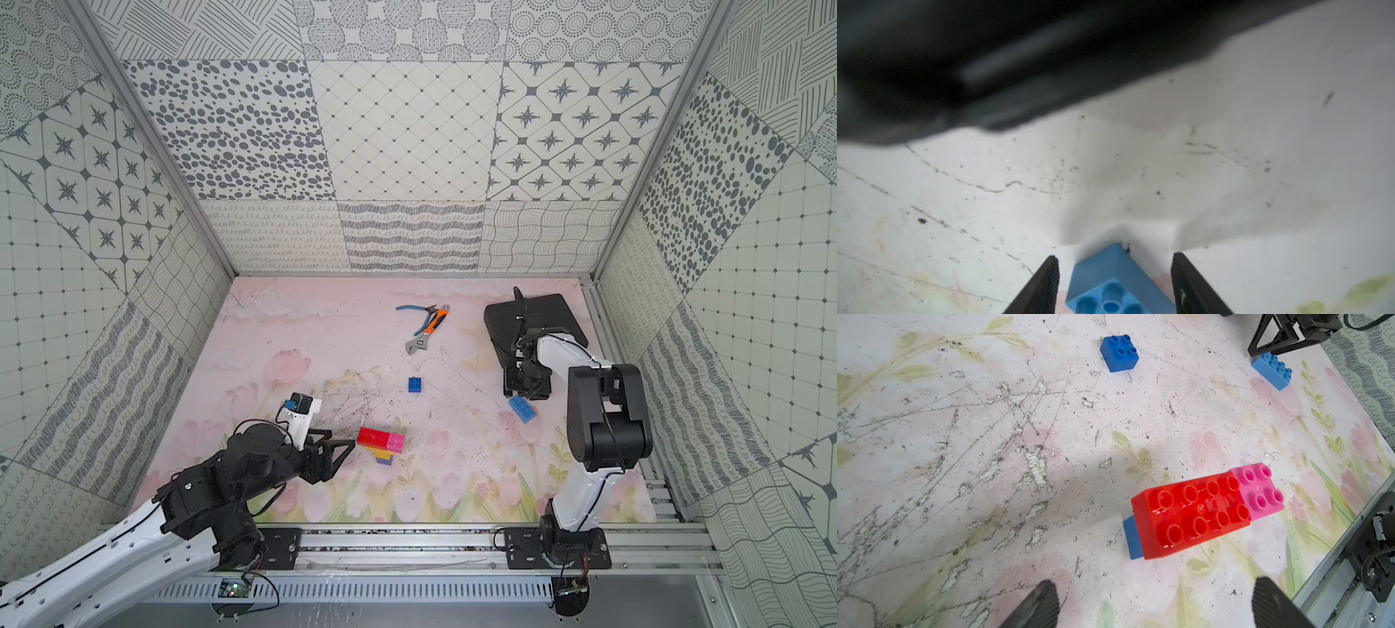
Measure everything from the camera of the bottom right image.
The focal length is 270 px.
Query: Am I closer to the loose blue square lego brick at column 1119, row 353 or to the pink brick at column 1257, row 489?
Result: pink brick
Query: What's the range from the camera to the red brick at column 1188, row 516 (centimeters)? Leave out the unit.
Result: 14.7
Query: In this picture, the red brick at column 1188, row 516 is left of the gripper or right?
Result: right
